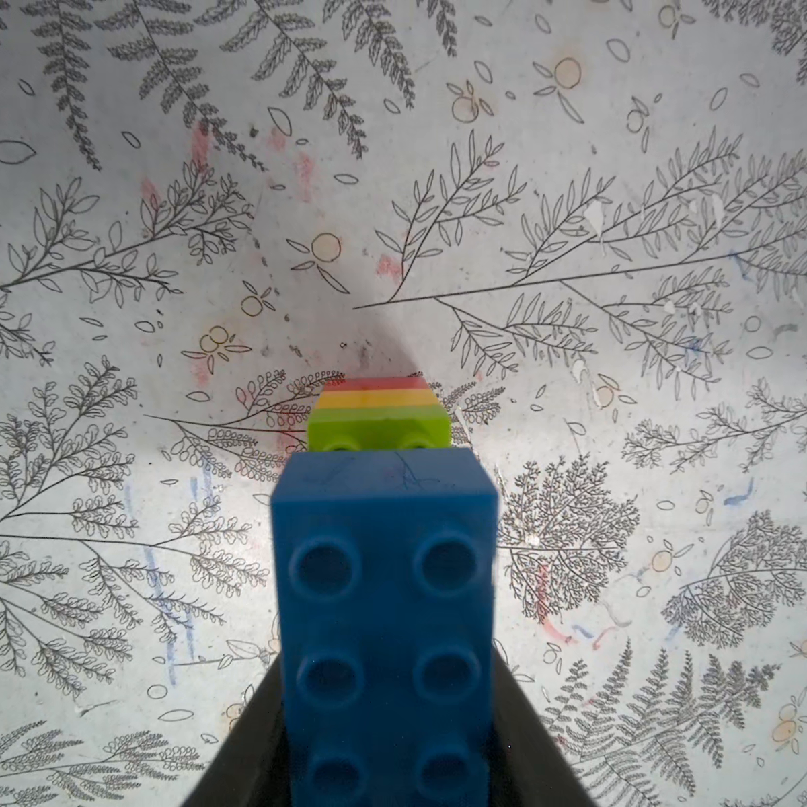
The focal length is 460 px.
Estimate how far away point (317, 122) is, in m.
0.129
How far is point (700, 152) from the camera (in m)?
0.150
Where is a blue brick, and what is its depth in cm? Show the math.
Position in the image: (383, 519)
Endpoints: (280, 627), (491, 627)
Span in pixels = 491 - 280 = 211 px
Actual span ~ 3.0 cm
Distance = focal length * actual span / span in pixels = 460 * 3.0 / 211 = 6.5 cm
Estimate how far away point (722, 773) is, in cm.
21.5
